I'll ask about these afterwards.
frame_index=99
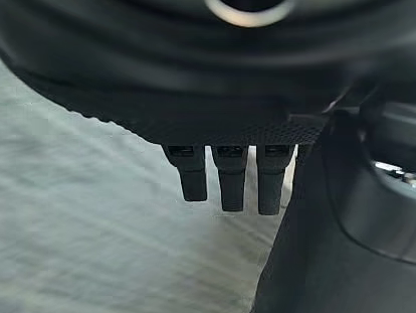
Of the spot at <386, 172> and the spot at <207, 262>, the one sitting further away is the spot at <207, 262>.
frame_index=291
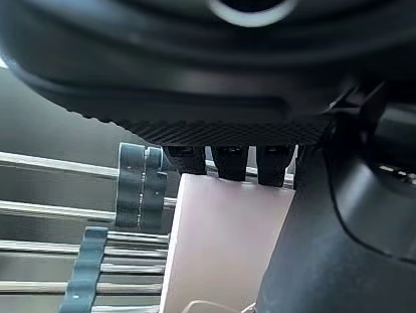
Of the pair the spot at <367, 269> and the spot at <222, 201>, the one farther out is the spot at <222, 201>.
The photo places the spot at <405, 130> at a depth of 2.3 inches.
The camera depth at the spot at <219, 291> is 4.4 inches.
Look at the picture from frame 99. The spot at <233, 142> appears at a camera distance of 3.5 inches.
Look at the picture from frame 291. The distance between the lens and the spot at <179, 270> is 4.5 inches.
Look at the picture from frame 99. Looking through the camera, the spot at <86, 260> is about 23.4 inches away.
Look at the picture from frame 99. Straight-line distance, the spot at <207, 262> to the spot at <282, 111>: 30.3 inches.
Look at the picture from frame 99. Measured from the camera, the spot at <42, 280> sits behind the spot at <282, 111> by 19.0 inches.
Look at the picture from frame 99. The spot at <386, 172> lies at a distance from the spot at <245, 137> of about 1.5 inches.
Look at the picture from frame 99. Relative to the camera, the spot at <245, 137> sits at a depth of 3.3 inches.
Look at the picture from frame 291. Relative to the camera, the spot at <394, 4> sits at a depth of 1.8 inches.
